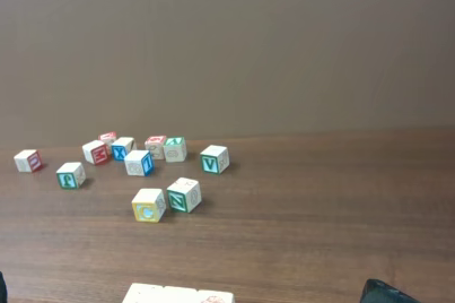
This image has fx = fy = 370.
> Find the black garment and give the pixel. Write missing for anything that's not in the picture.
missing
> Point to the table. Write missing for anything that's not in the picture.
(367, 219)
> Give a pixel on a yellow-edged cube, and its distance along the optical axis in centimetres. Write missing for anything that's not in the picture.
(149, 205), 43.8 cm
